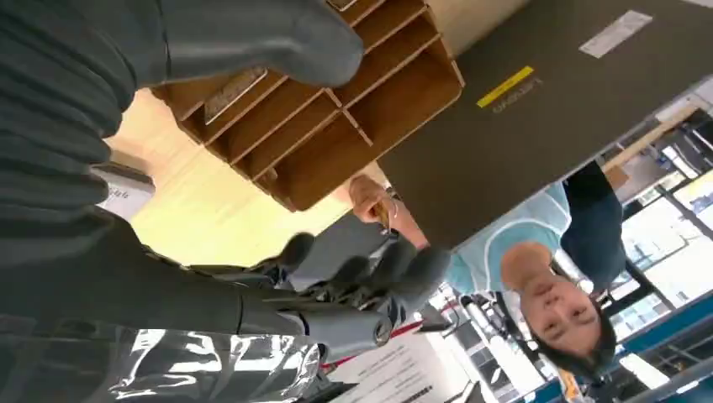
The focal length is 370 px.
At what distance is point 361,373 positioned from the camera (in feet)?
22.284

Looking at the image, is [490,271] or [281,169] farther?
[490,271]

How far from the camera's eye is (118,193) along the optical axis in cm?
36.8

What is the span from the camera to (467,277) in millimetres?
972

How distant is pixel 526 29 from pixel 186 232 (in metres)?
0.540

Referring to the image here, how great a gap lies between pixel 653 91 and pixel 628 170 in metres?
2.852

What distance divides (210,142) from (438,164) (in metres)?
0.257

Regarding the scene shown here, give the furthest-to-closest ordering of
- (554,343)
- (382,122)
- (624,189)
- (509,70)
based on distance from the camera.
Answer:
(624,189) > (554,343) > (509,70) > (382,122)

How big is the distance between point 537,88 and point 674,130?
2.806 meters

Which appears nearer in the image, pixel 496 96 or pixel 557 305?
pixel 496 96

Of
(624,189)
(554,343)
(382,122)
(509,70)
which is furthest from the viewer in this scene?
(624,189)

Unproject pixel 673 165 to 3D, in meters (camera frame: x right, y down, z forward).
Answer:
(2.121, -0.258, 2.409)

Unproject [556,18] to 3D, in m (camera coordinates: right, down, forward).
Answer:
(0.247, -0.231, 0.447)

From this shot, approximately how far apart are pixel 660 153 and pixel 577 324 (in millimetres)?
2424

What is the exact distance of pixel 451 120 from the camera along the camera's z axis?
0.455m

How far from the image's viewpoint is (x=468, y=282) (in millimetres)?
973

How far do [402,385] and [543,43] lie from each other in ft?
23.449

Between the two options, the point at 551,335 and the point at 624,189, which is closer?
the point at 551,335

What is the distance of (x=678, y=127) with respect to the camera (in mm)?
2410

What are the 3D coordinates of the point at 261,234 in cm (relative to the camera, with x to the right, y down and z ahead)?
(-17.3, 5.5, 65.7)

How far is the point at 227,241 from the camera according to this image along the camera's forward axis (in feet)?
2.015

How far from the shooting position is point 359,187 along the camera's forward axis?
683 mm

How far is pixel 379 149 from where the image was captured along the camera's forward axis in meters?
0.343
